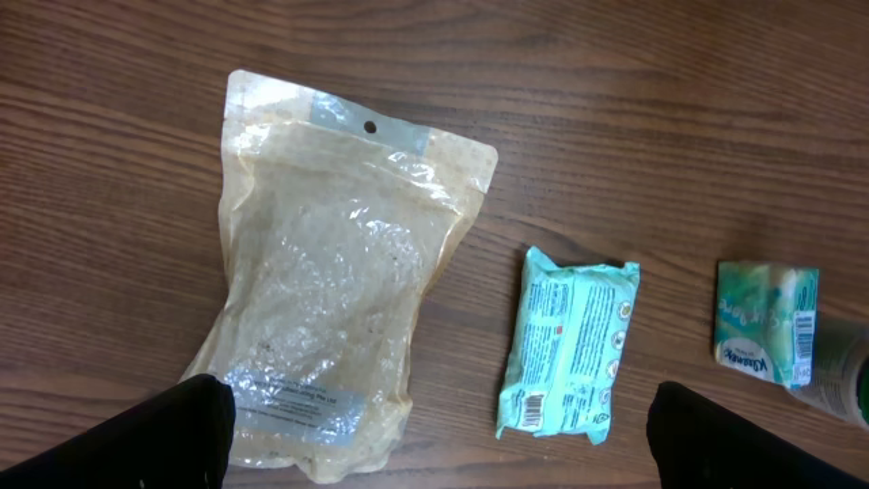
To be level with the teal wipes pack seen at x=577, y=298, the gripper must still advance 16.2 centimeters.
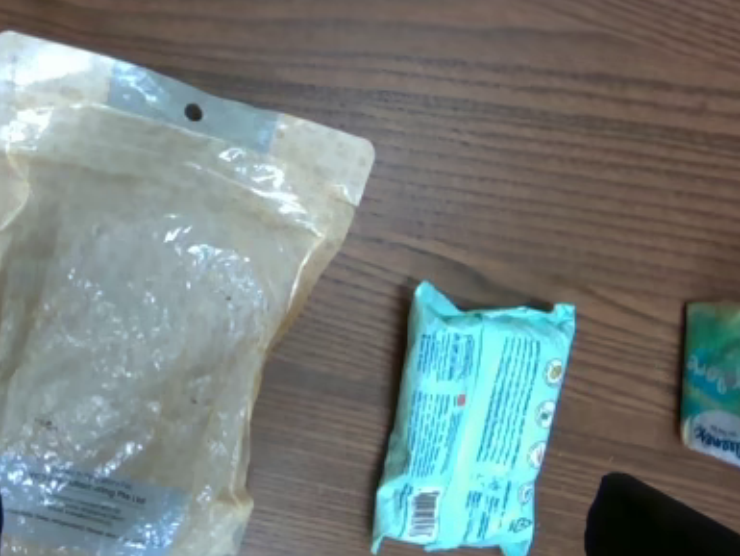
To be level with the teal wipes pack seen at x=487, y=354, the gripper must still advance 16.2 centimeters.
